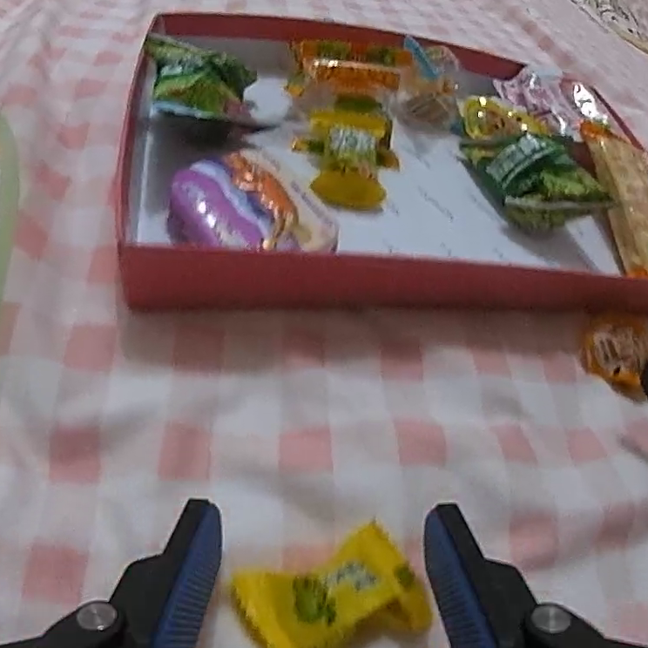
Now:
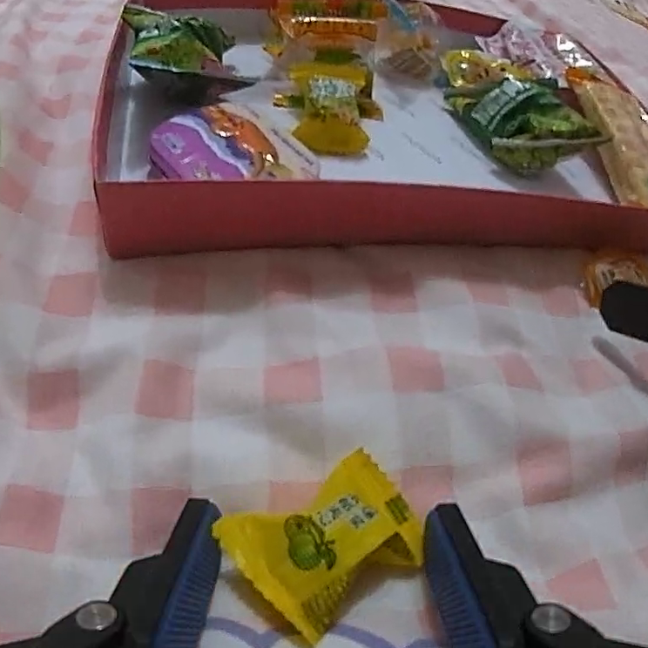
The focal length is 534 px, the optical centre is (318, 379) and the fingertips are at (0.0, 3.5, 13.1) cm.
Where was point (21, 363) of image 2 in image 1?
[43, 420]
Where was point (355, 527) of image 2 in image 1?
[357, 589]
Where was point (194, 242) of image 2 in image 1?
[213, 301]
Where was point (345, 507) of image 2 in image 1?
[350, 571]
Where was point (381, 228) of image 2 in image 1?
[392, 295]
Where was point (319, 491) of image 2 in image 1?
[329, 557]
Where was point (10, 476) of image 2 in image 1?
[36, 533]
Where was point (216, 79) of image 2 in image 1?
[237, 124]
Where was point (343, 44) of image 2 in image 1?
[365, 92]
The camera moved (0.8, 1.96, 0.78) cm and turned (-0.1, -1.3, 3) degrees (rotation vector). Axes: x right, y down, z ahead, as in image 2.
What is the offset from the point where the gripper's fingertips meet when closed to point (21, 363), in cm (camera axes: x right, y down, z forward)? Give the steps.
In image 1: (43, 420)
Lens distortion: too large to triangulate
Depth ≈ 13.3 cm
Right of the camera ≈ -8.3 cm
Down from the camera ≈ -0.4 cm
Offset = (right, down, depth) − fingertips = (-8.3, -0.4, 13.3) − (0.0, 3.5, 13.1) = (-8.3, -3.9, 0.2) cm
Between the fingers? no
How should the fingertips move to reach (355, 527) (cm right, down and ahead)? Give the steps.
In image 1: (357, 589)
Lens distortion: too large to triangulate
Depth ≈ 11.1 cm
Right of the camera = (x − centre x) × depth ÷ focal length = (355 − 318) × 11.1 ÷ 534 = 0.8 cm
Down from the camera = (y − centre y) × depth ÷ focal length = (527 − 379) × 11.1 ÷ 534 = 3.1 cm
Offset = (right, down, depth) − fingertips = (0.8, 3.1, 11.1) − (0.0, 3.5, 13.1) = (0.8, -0.4, -2.0) cm
Between the fingers? yes
